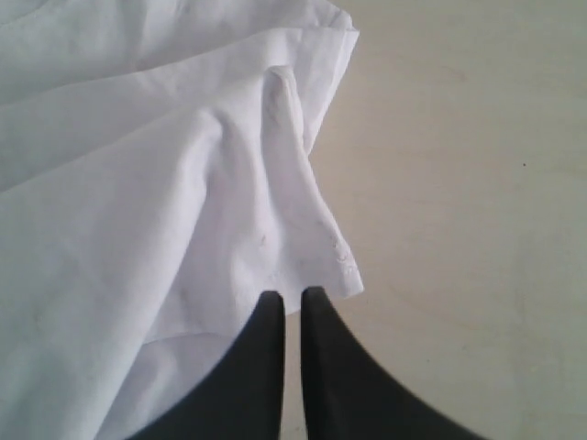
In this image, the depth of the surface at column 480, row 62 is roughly 24.4 centimeters.
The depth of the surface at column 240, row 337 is 9.1 centimeters.
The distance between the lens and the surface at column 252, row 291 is 21.9 centimeters.
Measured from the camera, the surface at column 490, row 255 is 23.1 centimeters away.
